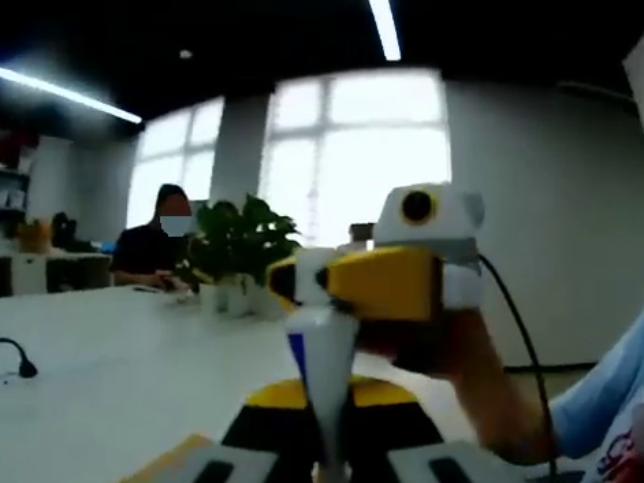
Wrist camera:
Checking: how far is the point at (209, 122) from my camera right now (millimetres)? ~3056 millimetres.
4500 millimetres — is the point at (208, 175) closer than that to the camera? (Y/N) Y.
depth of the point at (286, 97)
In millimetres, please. ~2778 millimetres.
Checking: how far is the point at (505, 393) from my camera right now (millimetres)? ~172 millimetres.
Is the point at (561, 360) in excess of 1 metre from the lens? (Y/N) Y.
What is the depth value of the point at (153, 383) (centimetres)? ~33.4 centimetres.
